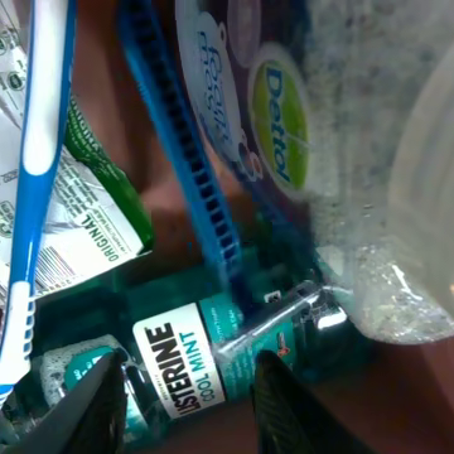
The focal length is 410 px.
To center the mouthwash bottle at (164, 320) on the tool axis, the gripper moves 1.0 centimetres left and 2.3 centimetres down.
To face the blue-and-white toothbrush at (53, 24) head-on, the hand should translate 2.9 centimetres left and 7.3 centimetres up.
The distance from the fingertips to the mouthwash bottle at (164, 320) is 5.4 centimetres.
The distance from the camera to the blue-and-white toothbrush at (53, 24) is 8.8 centimetres.
